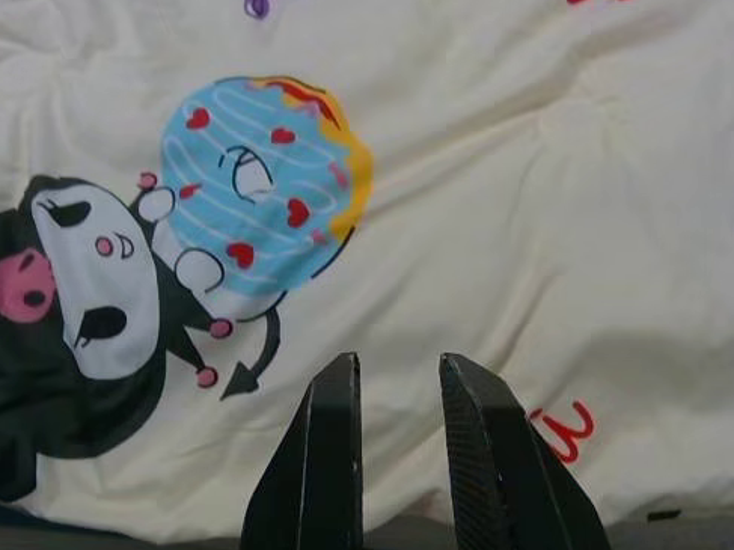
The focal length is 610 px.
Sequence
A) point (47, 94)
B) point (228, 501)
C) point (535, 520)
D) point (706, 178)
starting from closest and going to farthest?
point (535, 520) → point (228, 501) → point (706, 178) → point (47, 94)

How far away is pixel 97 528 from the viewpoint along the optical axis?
0.981 feet

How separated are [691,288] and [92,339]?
294 millimetres

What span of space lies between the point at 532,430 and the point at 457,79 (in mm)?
316

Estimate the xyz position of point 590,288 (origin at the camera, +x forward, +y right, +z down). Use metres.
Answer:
(0.307, 0.109, 0.008)

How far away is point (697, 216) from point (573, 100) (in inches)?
3.75

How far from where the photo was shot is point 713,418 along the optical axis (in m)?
0.30

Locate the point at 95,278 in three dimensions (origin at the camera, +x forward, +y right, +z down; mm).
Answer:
(315, -139, 2)

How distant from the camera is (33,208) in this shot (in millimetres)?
328

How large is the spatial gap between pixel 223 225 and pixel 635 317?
0.21 meters

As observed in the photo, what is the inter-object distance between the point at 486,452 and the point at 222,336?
242 millimetres

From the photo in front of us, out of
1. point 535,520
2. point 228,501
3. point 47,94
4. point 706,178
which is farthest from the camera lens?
point 47,94

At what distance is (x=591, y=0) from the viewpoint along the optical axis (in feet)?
1.29

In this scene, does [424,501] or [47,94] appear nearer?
[424,501]

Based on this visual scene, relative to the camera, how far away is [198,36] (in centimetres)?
38.4

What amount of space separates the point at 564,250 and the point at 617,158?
0.06m

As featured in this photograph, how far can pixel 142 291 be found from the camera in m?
0.31

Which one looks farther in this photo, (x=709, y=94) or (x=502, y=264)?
(x=709, y=94)

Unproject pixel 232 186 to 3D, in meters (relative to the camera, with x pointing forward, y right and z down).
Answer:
(0.333, -0.072, -0.046)

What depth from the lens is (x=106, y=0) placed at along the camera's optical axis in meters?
0.39

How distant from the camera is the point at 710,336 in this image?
0.29 metres

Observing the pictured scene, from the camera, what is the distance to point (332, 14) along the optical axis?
1.301 feet

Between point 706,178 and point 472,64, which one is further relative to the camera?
point 472,64
